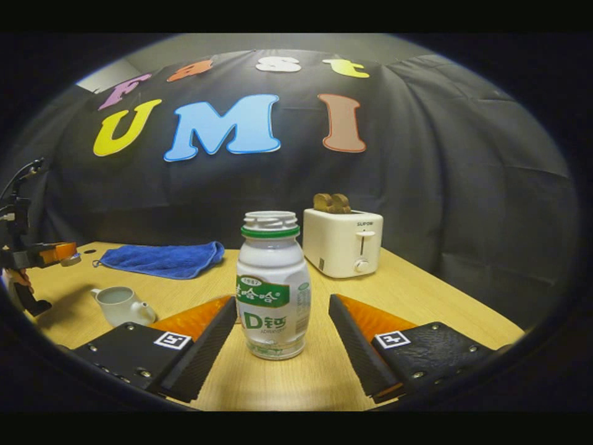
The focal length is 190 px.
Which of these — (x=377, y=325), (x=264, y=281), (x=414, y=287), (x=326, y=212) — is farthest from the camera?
(x=326, y=212)

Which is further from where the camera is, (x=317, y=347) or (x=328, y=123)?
(x=328, y=123)

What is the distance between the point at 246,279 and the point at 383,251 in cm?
52.8

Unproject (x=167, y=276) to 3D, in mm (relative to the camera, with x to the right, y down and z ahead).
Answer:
(-262, 123, 300)

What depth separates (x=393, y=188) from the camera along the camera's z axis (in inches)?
21.13

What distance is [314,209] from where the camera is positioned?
18.81 inches

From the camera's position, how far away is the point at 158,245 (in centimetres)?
49.9

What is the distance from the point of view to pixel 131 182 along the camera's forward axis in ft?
1.43

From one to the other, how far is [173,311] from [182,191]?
0.41m

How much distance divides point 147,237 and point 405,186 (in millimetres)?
901

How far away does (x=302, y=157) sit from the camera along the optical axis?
0.50 meters

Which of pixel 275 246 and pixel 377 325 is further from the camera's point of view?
pixel 275 246

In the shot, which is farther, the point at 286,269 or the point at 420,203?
the point at 420,203

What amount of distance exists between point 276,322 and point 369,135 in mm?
609

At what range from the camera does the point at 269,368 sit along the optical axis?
0.13 meters

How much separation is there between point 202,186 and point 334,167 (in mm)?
384

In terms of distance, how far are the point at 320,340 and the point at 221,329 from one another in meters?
0.14

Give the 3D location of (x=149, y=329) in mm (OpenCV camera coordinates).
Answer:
(-73, 62, 55)

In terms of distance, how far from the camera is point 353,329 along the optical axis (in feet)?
0.29

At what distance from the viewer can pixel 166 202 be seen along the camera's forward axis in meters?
0.47

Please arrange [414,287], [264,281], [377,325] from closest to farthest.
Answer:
[377,325], [264,281], [414,287]

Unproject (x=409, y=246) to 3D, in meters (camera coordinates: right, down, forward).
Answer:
(0.403, 0.085, 0.557)

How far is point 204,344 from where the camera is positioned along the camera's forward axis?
64mm
